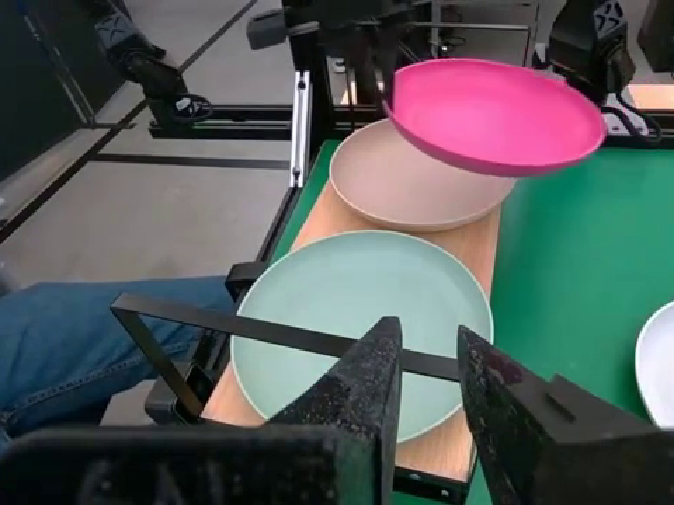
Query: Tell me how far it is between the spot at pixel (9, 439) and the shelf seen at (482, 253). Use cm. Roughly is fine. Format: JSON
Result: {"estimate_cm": 65}
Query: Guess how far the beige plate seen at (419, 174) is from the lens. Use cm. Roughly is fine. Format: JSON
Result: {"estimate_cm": 51}
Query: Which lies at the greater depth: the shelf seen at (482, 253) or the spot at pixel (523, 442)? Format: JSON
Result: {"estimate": "shelf seen at (482, 253)"}
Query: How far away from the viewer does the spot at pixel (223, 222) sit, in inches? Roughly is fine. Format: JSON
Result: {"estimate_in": 72}
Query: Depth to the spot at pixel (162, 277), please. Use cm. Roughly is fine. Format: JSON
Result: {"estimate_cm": 166}
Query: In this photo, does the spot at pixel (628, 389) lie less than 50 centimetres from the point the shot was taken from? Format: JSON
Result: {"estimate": true}
